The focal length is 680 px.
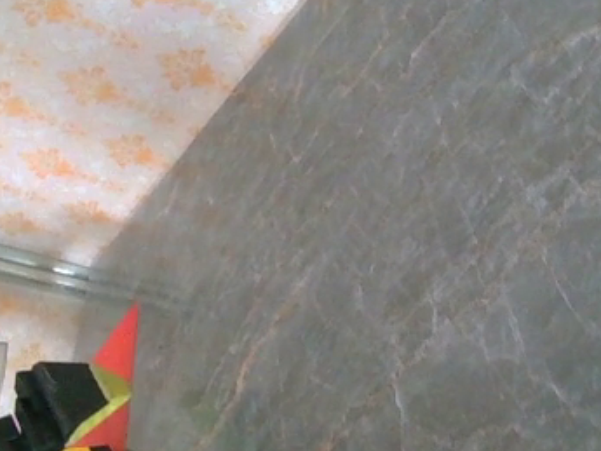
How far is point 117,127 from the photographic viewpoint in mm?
688

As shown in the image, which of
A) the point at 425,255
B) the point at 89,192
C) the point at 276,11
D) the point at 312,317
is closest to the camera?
the point at 425,255

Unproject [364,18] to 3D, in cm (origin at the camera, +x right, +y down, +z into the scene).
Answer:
(4.1, -12.9, 42.5)

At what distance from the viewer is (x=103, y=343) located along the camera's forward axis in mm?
737

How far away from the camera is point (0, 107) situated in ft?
2.215

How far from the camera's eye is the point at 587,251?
0.221m

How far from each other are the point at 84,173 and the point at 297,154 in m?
0.378

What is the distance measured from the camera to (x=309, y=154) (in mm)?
436

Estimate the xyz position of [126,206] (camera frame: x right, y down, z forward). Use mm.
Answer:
(-194, -21, 804)

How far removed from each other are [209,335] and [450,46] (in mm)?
268

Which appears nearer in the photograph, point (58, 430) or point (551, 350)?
point (551, 350)

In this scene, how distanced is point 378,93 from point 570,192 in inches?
6.60

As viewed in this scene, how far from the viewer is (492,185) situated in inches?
10.77

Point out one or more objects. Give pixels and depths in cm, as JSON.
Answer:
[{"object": "red sheet", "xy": [115, 350], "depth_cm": 69.0}]

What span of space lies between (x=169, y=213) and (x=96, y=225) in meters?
0.208

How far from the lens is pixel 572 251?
8.93 inches

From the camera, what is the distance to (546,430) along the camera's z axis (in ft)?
0.702

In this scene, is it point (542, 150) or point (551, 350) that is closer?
point (551, 350)
